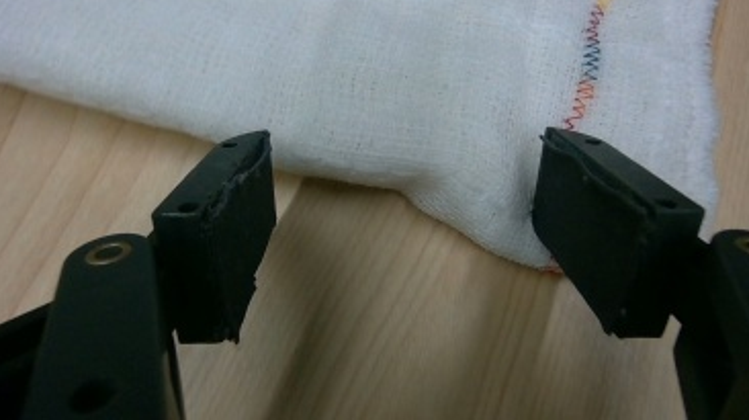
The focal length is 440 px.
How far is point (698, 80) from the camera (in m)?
0.118
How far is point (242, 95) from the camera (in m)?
0.111
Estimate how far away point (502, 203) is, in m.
0.100
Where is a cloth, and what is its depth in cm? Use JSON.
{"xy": [400, 46], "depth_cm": 12.1}
